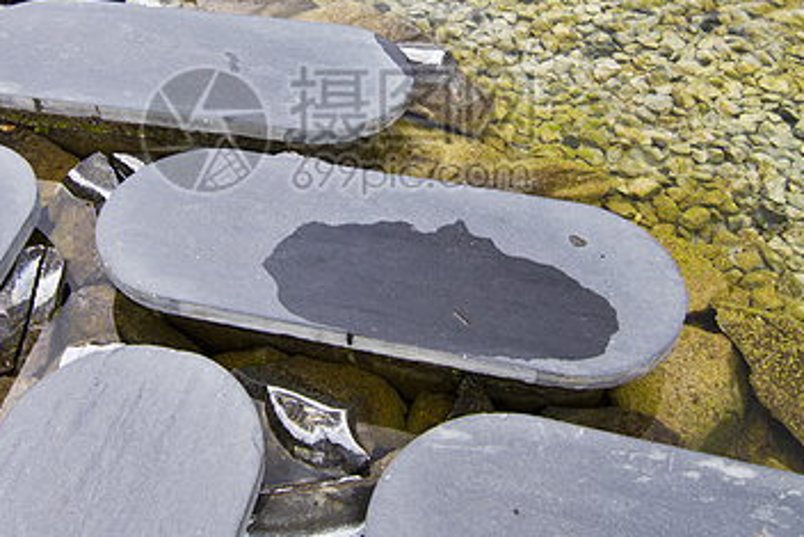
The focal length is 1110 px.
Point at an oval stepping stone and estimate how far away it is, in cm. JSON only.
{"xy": [394, 266], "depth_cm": 179.0}
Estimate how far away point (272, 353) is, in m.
1.830
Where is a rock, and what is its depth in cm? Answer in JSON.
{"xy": [690, 389], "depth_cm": 180.7}
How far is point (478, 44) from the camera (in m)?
2.517
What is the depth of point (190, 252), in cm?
181.9
